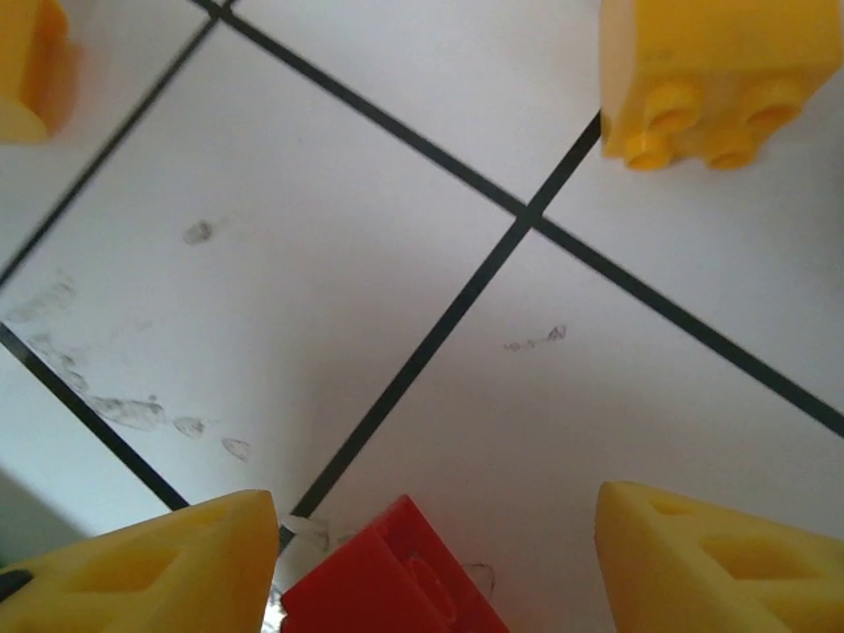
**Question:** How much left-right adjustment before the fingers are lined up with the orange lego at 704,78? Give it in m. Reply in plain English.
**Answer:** To line the gripper up with the orange lego at 704,78, it needs to move 0.045m to the right.

